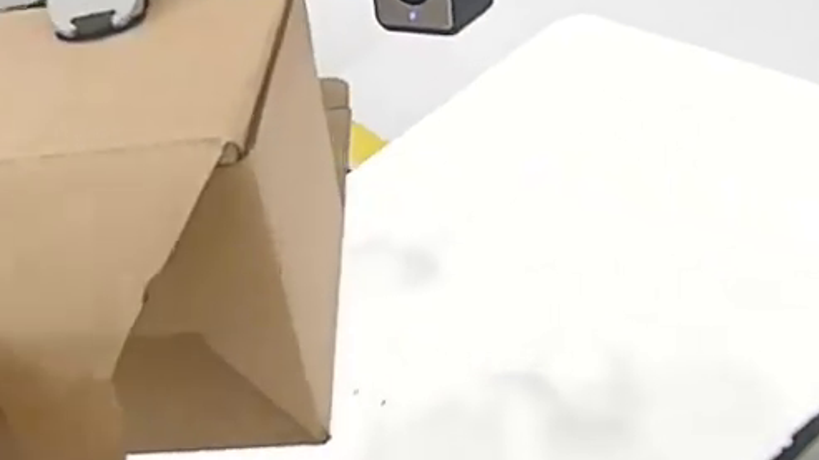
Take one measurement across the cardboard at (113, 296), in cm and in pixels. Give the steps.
True size ≈ 11.1 cm
Endpoints: (42, 14), (152, 451)
Size in the image = √((152 − 42)² + (451 − 14)²) = 451 px
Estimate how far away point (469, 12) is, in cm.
28.0
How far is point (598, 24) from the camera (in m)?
0.646
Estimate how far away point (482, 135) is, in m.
0.610
